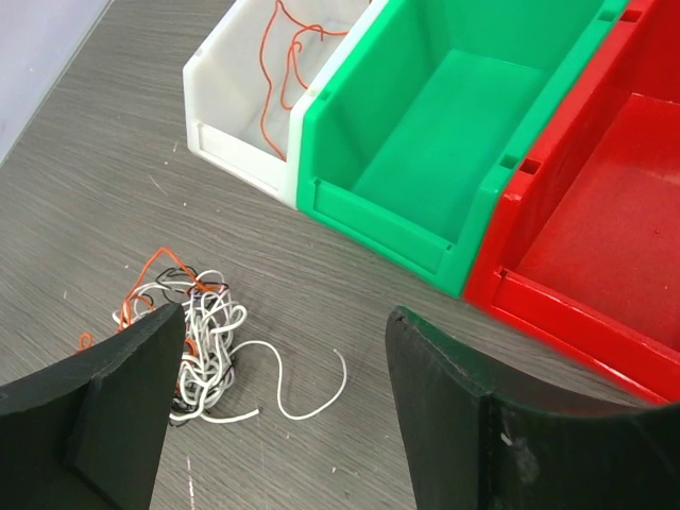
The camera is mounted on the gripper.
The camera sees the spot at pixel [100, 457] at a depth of 8.1 cm.
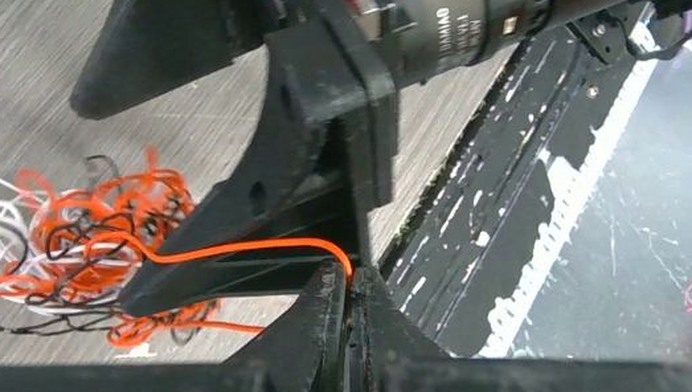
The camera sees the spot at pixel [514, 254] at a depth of 46.7 cm.
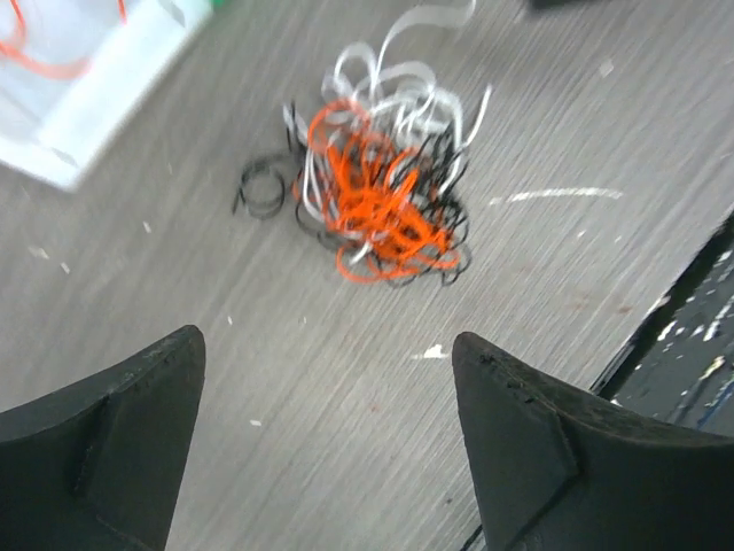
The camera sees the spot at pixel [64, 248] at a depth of 28.1 cm.
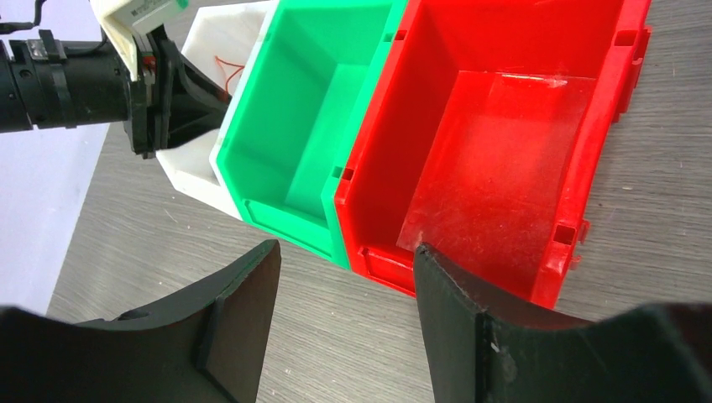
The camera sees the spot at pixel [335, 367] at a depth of 27.4 cm.
